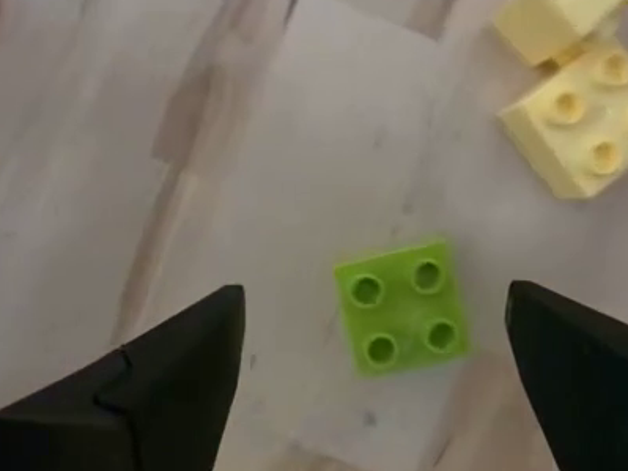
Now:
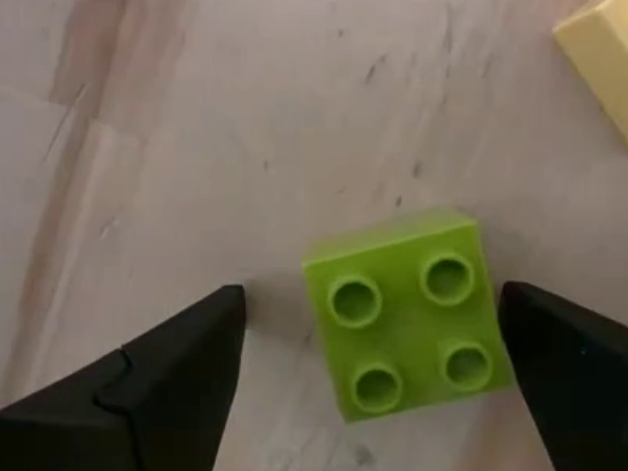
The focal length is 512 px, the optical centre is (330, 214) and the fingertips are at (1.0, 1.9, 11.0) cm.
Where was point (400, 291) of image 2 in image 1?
[397, 284]
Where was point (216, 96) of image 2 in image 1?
[270, 155]
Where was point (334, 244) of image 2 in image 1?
[353, 254]
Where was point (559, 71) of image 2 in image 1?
[501, 141]
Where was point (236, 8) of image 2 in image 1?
[286, 97]
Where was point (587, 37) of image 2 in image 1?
[516, 120]
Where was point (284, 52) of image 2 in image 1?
[318, 127]
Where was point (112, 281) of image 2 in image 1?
[191, 281]
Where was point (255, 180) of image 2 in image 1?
[296, 213]
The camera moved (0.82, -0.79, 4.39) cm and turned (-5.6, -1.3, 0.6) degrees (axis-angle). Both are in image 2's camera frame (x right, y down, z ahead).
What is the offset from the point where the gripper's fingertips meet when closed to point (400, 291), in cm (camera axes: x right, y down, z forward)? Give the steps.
In image 1: (397, 284)
Lens distortion: small
Without the rotation = (397, 284) rotated by (5.6, 1.3, -0.6) degrees = (409, 233)
Parallax in y = 233 − 291 = -58 px
Pixels from centre = 233 − 214 = 19 px
Depth = (focal length × move down − pixels from centre × move ahead) ÷ parallax = (512 × (-0.79) − 19 × 4.39) ÷ (-58) = (-404.48 − 83.41) ÷ (-58) = -487.89 ÷ (-58) = 8.4 cm
Right of the camera = (x − centre x) × depth ÷ focal length = (400 − 330) × 8.4 ÷ 512 = 1.1 cm
Down from the camera = (y − centre y) × depth ÷ focal length = (291 − 214) × 8.4 ÷ 512 = 1.3 cm
Offset = (right, down, depth) − fingertips = (1.1, 1.3, 8.4) − (1.0, 1.9, 11.0) = (0.1, -0.6, -2.6) cm
Between the fingers? maybe
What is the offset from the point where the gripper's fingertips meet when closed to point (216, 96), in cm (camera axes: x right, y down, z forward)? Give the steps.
In image 1: (270, 155)
Lens distortion: small
Without the rotation = (270, 155) rotated by (5.6, 1.3, -0.6) degrees = (280, 104)
Parallax in x = 280 − 216 = 64 px
Pixels from centre = 280 − 330 = -50 px
Depth = (focal length × move right − pixels from centre × move ahead) ÷ parallax = (512 × 0.82 − (-50) × 4.39) ÷ 64 = (419.84 − (-219.5)) ÷ 64 = 639.34 ÷ 64 = 10.0 cm
Right of the camera = (x − centre x) × depth ÷ focal length = (216 − 330) × 10.0 ÷ 512 = -2.2 cm
Down from the camera = (y − centre y) × depth ÷ focal length = (96 − 214) × 10.0 ÷ 512 = -2.3 cm
Offset = (right, down, depth) − fingertips = (-2.2, -2.3, 10.0) − (1.0, 1.9, 11.0) = (-3.2, -4.2, -1.0) cm
Between the fingers? no
